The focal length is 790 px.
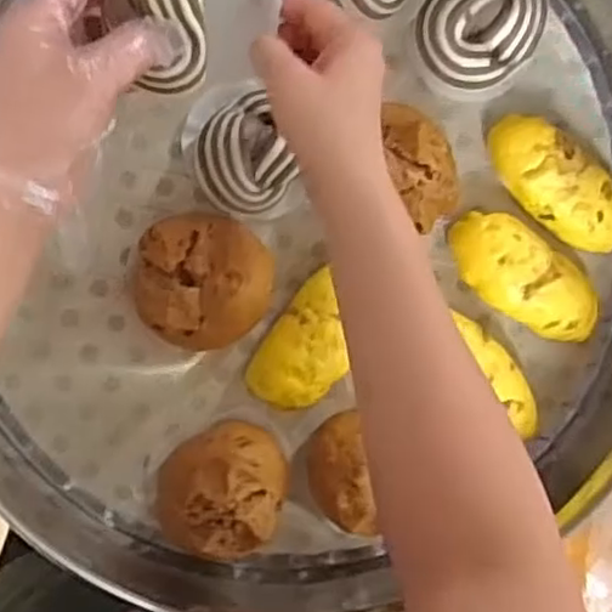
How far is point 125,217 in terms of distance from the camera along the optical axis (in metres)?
0.547

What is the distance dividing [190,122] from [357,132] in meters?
0.176

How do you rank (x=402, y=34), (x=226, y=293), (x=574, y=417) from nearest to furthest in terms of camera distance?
1. (x=226, y=293)
2. (x=402, y=34)
3. (x=574, y=417)

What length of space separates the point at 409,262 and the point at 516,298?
0.616 ft

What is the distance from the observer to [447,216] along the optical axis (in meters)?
0.587

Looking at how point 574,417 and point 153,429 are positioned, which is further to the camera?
point 574,417

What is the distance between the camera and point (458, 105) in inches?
22.11

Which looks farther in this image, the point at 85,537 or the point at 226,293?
the point at 85,537

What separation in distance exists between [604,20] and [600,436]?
317 mm

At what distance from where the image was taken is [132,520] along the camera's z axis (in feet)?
1.833

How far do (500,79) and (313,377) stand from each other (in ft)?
0.800

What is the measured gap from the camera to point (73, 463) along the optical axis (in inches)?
21.89

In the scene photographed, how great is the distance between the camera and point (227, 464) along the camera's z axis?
0.514 meters

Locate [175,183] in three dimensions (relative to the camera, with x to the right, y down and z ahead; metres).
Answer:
(-0.091, -0.085, 0.547)

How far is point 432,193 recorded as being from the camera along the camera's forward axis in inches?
20.64

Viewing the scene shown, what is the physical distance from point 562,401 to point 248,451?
247 mm

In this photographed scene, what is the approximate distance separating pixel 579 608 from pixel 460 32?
1.189ft

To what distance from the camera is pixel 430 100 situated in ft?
1.863

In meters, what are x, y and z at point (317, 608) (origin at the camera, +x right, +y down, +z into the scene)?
(0.008, 0.220, 0.600)

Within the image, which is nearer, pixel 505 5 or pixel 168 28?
pixel 168 28

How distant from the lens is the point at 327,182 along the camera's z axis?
0.406 metres

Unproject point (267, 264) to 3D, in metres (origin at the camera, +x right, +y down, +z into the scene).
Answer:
(-0.025, -0.028, 0.522)

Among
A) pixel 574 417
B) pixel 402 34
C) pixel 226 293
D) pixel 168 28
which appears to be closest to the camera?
pixel 168 28
